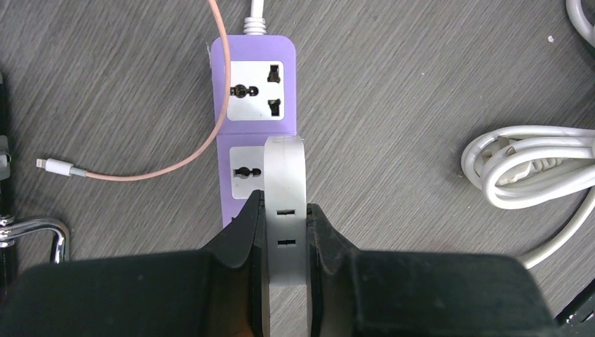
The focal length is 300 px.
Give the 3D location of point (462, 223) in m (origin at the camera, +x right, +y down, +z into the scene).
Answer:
(0.135, 0.045, 0.247)

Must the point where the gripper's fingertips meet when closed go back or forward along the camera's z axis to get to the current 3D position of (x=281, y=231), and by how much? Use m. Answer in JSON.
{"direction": "back", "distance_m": 0.033}

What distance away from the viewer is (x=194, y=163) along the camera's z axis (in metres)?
0.215

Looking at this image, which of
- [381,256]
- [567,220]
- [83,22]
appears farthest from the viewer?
[567,220]

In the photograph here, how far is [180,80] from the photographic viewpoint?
0.657 ft

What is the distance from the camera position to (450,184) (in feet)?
0.778

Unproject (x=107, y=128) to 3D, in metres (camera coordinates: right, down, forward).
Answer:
(-0.129, -0.027, 0.204)

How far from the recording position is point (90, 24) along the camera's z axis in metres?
0.187

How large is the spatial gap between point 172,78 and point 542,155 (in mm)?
250

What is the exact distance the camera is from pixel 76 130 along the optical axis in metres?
0.202

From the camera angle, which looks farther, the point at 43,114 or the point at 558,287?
the point at 558,287

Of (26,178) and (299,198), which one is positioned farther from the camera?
(26,178)

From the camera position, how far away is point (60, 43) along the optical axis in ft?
0.618

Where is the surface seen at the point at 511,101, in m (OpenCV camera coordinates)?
(0.160, -0.051, 0.225)

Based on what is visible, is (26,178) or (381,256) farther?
(26,178)

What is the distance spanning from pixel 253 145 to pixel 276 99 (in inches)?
1.23

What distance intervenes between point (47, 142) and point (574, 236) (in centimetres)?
42.0

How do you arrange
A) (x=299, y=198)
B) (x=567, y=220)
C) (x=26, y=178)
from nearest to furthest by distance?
1. (x=299, y=198)
2. (x=26, y=178)
3. (x=567, y=220)

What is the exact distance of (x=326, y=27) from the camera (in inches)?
7.88

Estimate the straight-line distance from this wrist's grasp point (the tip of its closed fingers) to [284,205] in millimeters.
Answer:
33

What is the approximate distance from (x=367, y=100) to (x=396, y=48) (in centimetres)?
3.9

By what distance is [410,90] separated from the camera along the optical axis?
21.6cm

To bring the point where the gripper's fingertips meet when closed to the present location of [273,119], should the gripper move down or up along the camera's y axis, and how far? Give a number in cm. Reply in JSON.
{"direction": "up", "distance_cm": 4.8}

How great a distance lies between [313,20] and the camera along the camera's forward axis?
0.651 feet

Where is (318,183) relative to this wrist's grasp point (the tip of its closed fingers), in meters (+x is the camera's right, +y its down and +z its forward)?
(0.019, -0.008, 0.078)

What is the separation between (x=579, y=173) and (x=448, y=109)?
0.093 metres
